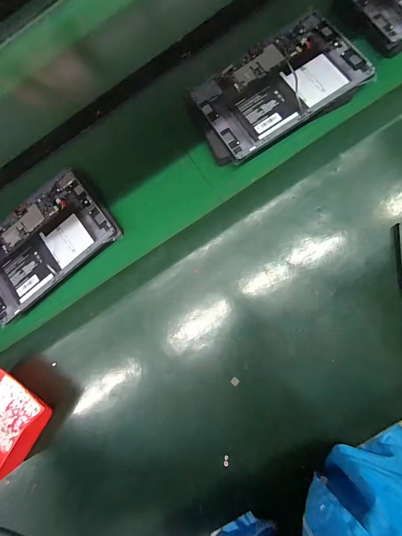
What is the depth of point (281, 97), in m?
0.371
